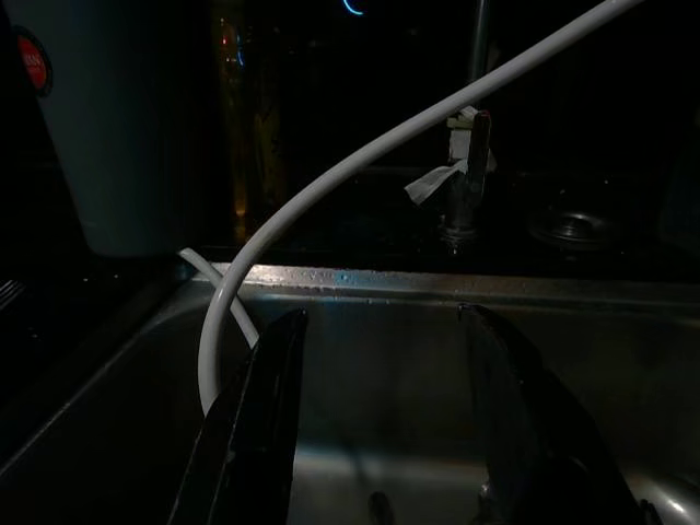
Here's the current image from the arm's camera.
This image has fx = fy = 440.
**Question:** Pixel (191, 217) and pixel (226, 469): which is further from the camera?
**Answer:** Pixel (191, 217).

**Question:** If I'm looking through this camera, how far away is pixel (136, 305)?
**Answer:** About 35.2 centimeters.

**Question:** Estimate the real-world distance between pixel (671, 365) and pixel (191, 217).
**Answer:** About 42.5 centimeters.

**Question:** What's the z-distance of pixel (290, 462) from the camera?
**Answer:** About 7.7 centimeters.

